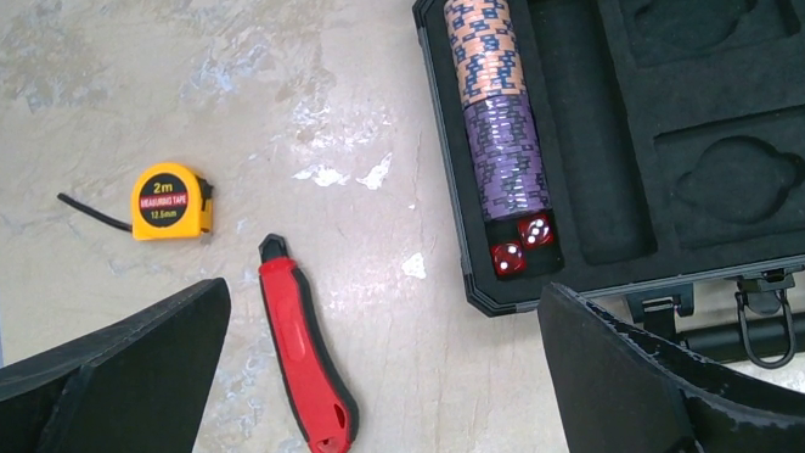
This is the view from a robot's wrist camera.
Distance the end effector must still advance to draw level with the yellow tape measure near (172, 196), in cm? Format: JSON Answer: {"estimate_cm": 17.8}
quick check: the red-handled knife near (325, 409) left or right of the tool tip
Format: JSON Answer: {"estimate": "left"}
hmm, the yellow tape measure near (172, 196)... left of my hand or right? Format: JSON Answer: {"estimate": "left"}
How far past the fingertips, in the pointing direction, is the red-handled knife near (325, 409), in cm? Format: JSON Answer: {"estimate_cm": 5.0}
